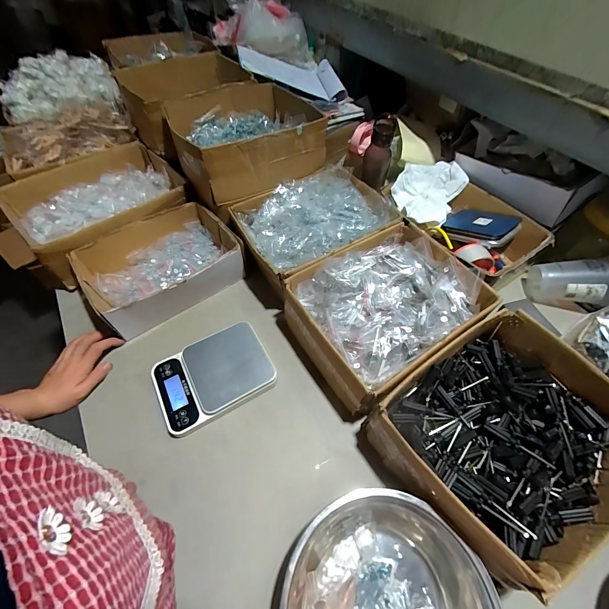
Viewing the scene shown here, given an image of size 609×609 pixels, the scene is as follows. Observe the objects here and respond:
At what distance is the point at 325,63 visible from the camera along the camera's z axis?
875 millimetres

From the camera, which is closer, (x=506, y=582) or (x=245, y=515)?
(x=506, y=582)

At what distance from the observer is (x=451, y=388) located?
0.48 meters

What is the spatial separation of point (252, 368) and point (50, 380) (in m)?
0.36

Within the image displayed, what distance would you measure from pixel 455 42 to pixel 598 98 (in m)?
0.29

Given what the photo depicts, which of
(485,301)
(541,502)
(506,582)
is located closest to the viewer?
(506,582)

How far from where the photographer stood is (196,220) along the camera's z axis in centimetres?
73.0

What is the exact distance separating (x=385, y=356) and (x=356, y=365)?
0.162 feet

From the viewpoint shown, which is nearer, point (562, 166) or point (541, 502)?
point (541, 502)

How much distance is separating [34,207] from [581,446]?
123.1cm

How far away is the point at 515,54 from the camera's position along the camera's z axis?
564 mm

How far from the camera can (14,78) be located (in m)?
1.00

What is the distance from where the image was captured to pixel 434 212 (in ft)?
2.27

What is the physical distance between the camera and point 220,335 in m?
0.57

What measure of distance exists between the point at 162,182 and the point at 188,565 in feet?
2.86

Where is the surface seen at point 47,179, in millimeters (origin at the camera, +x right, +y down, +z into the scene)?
(-688, -334, 784)

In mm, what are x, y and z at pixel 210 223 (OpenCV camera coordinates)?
(-234, -204, 733)

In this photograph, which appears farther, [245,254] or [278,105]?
[278,105]

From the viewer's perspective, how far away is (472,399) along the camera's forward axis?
1.575ft

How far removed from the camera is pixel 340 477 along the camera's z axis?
1.533 feet

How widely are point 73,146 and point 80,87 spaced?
37.8 centimetres

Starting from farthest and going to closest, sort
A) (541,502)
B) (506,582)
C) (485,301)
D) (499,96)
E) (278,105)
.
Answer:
1. (278,105)
2. (499,96)
3. (485,301)
4. (541,502)
5. (506,582)

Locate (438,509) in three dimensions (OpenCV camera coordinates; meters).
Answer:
(0.173, 0.265, 0.380)
